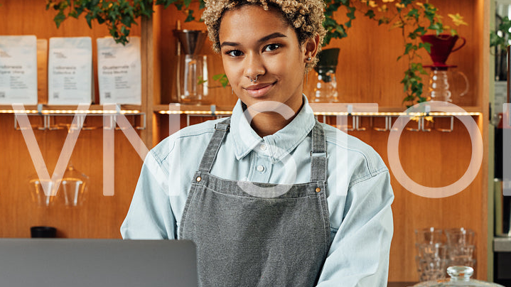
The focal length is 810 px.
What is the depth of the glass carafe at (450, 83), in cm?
311.5
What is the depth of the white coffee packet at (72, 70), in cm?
315.8
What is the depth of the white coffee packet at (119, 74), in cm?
312.5
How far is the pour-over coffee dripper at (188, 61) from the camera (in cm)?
311.1
